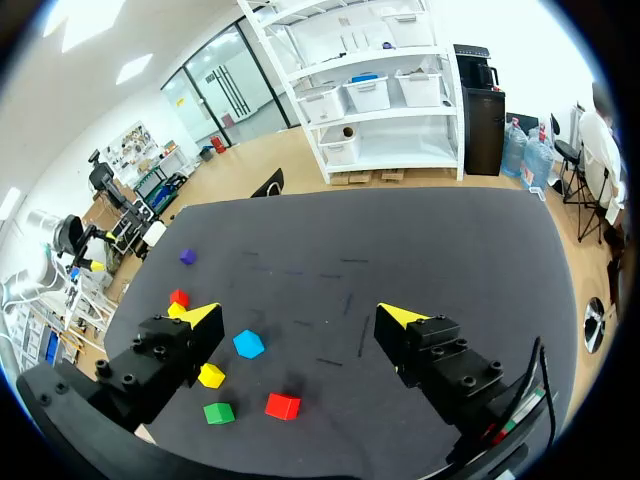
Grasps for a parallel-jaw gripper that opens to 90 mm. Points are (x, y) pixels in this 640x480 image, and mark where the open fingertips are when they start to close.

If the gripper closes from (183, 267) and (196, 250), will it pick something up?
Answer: Yes

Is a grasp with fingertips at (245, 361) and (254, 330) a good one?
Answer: Yes

